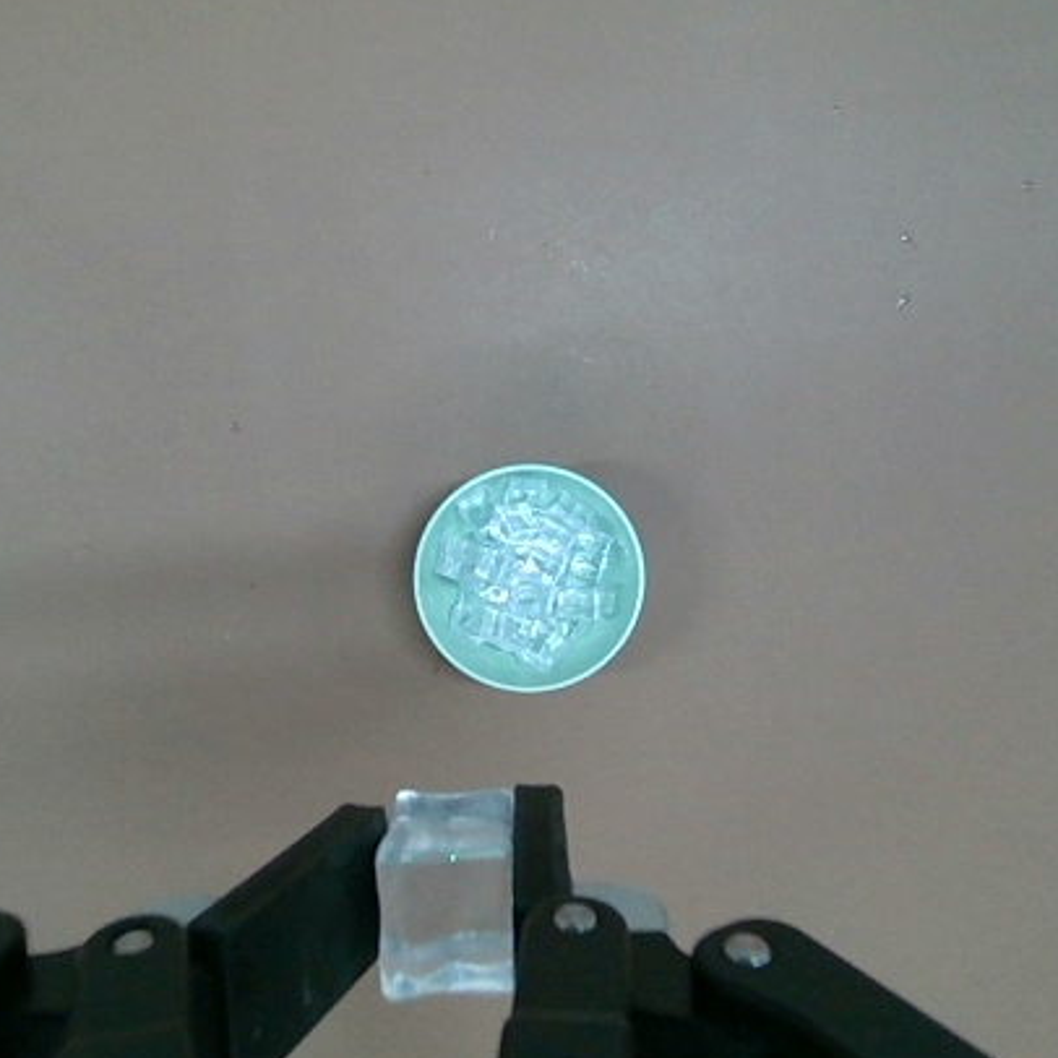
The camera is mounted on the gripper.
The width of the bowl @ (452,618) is fourteen centimetres.
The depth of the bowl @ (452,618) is sixty centimetres.
